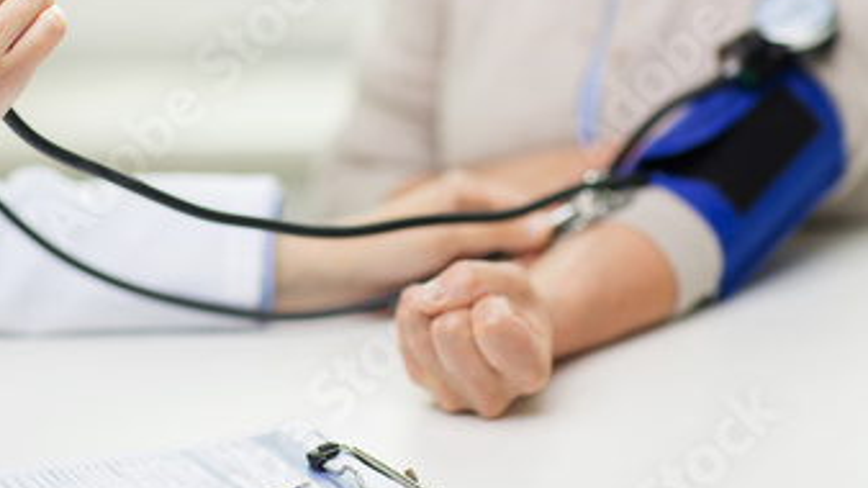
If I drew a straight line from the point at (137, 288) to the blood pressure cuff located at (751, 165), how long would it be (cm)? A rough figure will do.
Roughly 34 centimeters in a straight line.
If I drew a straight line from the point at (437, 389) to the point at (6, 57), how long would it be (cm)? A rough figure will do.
Roughly 28 centimeters in a straight line.
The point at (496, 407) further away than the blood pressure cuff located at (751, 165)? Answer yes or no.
no
